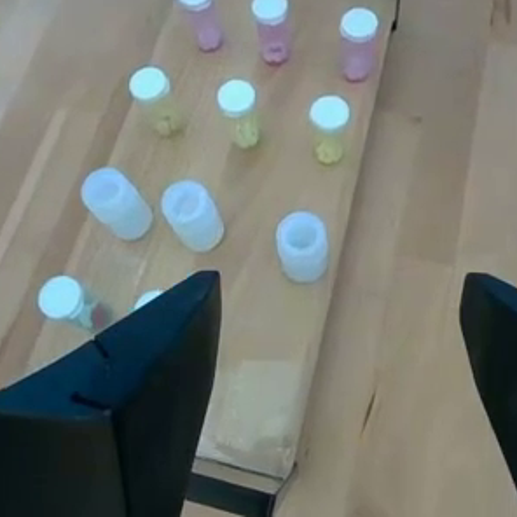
If the wrist camera rolled 180 degrees about its lens axis, on which side of the white bottle @ 189,210 would the white cap @ 271,4 appear, right or left? left
If the box drawn around the white bottle @ 189,210 is expanded until it covers the white cap @ 271,4 too, which vertical edge of the box stays where it was, the left or right one? left
